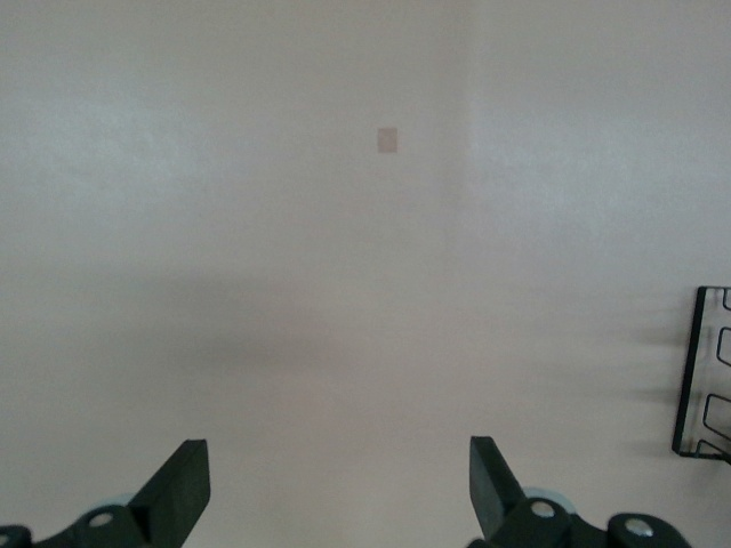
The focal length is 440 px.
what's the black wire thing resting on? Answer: a pale, plain surface
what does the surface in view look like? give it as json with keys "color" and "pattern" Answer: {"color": "off-white", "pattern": "plain"}
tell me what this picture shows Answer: a mostly empty pale surface with a black wire rack partly in view at the right edge, a small faint tan square near the top, and two dark gripper fingers at the bottom.
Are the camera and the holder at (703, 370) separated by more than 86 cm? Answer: No
